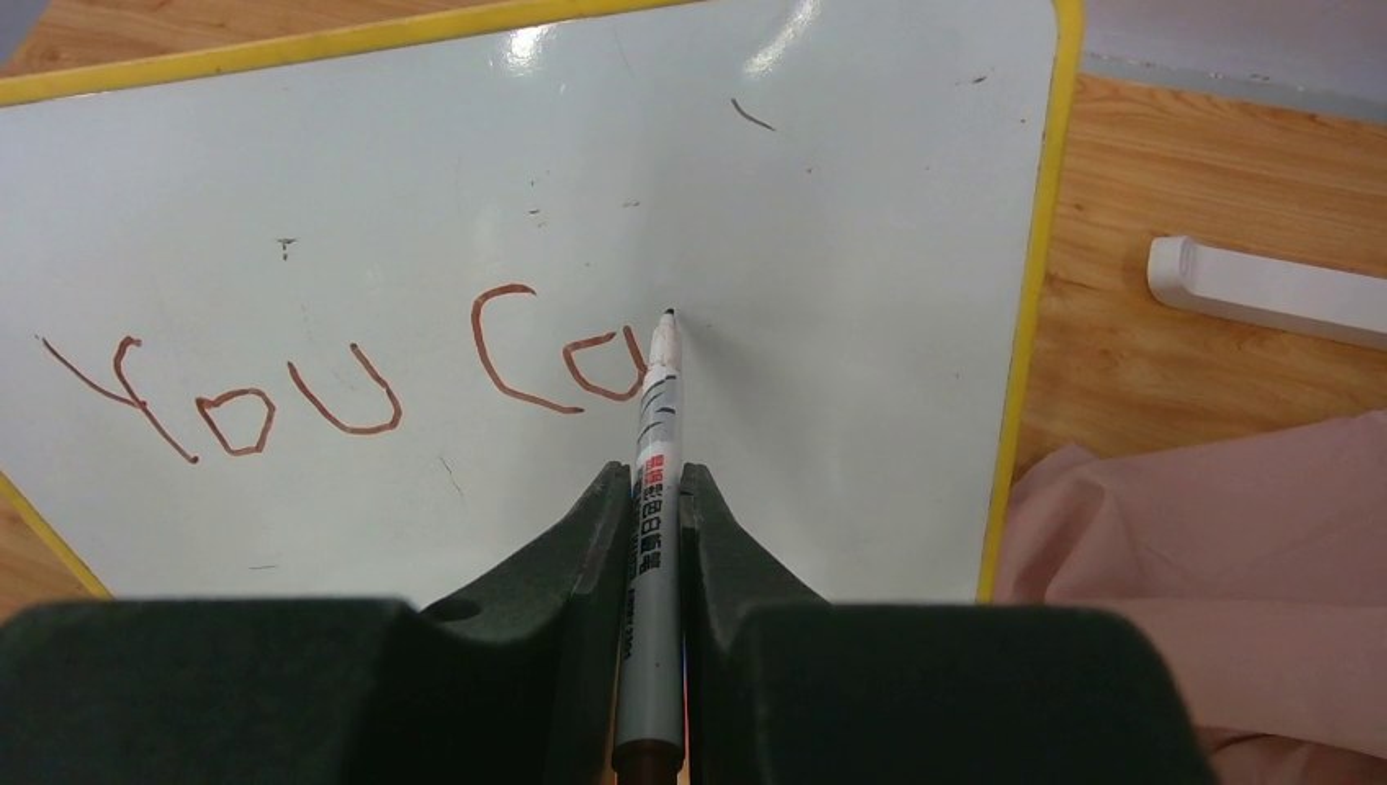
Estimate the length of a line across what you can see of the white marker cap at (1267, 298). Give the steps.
Actual size ≈ 3.4 cm
Edges: (1262, 326), (1276, 261)
Size in pixels = sqrt((1276 - 1262)^2 + (326 - 261)^2) = 66 px
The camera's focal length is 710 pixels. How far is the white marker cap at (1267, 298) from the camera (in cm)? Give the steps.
Distance = focal length * actual size / size in pixels = 710 * 3.4 / 66 = 36.6 cm
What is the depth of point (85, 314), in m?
0.205
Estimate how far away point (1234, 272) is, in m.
0.356
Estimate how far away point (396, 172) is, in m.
0.186
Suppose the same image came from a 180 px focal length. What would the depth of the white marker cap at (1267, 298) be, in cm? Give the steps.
Distance = focal length * actual size / size in pixels = 180 * 3.4 / 66 = 9.3 cm
